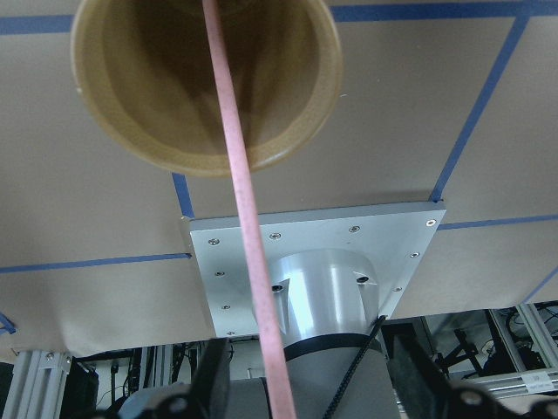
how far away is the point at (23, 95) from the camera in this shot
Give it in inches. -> 10.2 in
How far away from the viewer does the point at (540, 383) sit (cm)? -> 89.4 cm
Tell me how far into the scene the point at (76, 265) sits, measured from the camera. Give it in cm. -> 41.2 cm
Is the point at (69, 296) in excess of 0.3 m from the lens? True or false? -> true
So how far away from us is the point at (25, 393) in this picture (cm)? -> 53.0 cm
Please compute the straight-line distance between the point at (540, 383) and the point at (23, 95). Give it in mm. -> 1079 mm
